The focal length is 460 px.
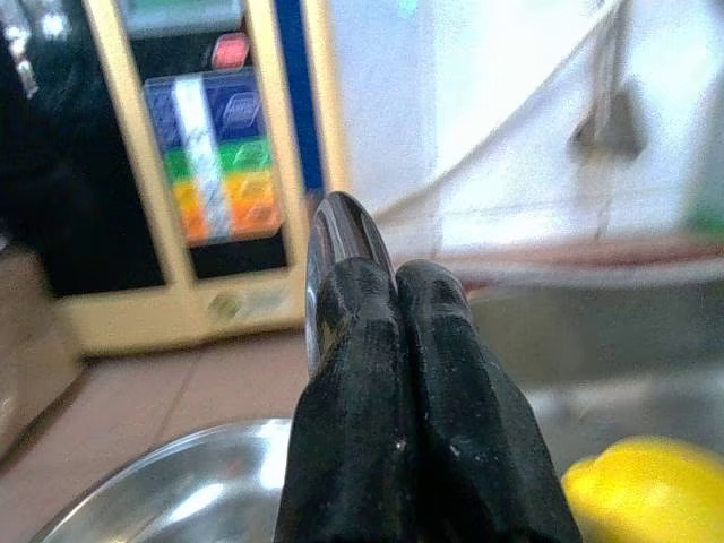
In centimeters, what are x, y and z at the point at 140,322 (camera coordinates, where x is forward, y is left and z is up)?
(31.0, 15.5, -3.7)

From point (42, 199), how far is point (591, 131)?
18.18 inches

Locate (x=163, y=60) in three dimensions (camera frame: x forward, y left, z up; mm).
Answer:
(255, 115, 118)

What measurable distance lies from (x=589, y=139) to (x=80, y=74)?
1.408 feet

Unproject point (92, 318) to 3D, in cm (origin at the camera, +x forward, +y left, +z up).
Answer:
(30.6, 18.6, -3.4)

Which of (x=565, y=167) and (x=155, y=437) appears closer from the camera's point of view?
(x=155, y=437)

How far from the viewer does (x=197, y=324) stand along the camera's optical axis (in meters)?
0.314

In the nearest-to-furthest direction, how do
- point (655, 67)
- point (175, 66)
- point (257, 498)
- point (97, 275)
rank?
point (257, 498), point (175, 66), point (97, 275), point (655, 67)

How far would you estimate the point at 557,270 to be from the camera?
0.429 meters

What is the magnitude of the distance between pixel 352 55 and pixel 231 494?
0.374m

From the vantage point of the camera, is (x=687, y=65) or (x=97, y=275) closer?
(x=97, y=275)

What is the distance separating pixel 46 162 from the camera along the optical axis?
0.267 m

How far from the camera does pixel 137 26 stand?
24.8cm

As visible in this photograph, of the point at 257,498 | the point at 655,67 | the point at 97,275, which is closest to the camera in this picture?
the point at 257,498

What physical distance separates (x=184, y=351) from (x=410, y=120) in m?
0.295

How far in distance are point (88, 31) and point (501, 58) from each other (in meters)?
0.348

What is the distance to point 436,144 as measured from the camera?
1.492 ft

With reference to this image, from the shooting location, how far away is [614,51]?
16.49 inches

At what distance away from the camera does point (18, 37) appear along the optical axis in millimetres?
244

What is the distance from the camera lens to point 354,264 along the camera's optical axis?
9.6 centimetres

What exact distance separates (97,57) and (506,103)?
0.352 metres

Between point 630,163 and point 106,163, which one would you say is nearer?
point 106,163

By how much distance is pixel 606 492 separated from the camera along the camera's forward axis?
1.072 feet
